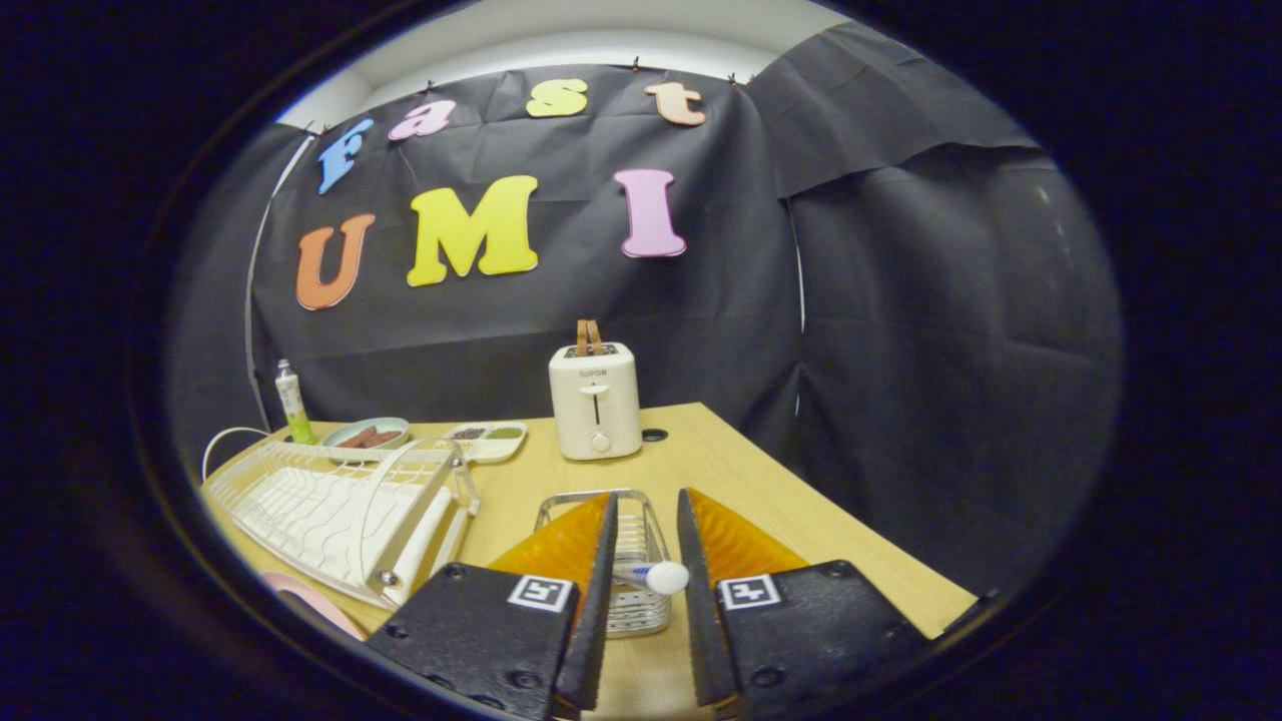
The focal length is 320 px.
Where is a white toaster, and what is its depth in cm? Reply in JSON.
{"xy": [594, 379], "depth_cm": 42.7}
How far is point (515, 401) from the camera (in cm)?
71.4
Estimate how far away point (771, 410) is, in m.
0.88
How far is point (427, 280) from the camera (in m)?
0.62
